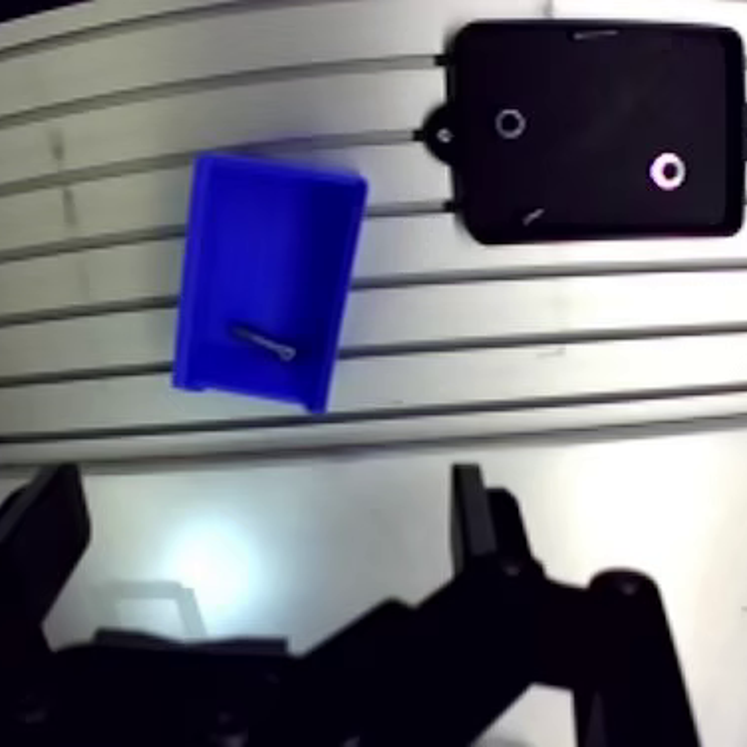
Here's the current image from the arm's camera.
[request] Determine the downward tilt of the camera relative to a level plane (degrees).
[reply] 70 deg
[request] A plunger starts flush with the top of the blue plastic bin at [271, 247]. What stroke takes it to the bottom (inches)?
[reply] 2.8 in
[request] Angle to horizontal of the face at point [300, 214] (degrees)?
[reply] 4 deg
